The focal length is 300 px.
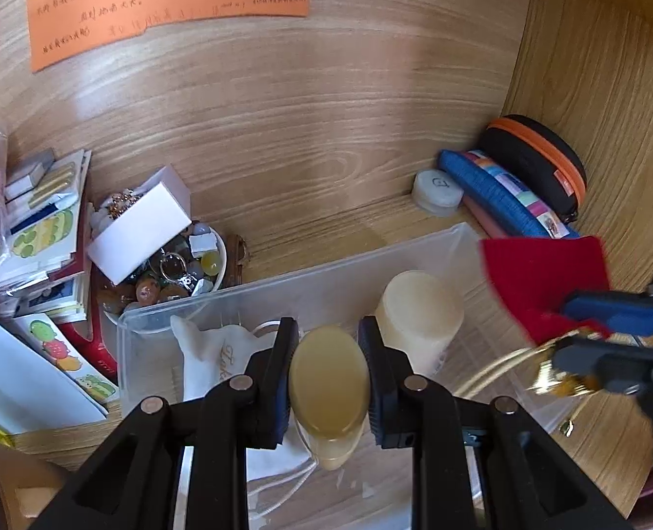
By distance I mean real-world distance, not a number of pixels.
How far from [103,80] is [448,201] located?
0.366 m

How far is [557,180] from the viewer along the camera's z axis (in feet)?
0.849

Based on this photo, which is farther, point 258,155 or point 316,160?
point 316,160

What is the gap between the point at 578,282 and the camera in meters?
0.103

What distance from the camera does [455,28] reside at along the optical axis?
0.727 feet

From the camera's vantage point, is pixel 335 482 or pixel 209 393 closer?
pixel 209 393

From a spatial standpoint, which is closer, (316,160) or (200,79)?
(200,79)

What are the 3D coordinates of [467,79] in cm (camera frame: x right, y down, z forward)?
(17.2, -22.3, 28.2)

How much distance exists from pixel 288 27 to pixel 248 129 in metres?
0.091

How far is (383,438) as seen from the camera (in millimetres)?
68

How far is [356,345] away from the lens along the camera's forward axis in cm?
9.3

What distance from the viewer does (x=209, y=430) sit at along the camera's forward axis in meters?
0.060

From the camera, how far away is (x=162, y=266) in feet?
0.592

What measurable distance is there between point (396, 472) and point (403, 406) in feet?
0.457

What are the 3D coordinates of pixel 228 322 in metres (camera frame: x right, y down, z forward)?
(-0.063, 0.038, 0.184)

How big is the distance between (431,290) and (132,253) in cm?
19.1

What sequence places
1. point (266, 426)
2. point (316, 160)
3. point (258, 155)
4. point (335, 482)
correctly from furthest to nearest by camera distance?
point (316, 160)
point (258, 155)
point (335, 482)
point (266, 426)

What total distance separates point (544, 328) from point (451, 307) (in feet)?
0.266

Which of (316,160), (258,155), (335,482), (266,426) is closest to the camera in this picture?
(266,426)

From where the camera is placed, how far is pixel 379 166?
32.2cm

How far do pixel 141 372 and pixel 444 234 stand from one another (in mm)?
226

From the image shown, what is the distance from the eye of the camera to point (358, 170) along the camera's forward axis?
0.310 metres

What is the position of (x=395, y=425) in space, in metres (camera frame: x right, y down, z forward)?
(0.018, 0.042, 0.069)
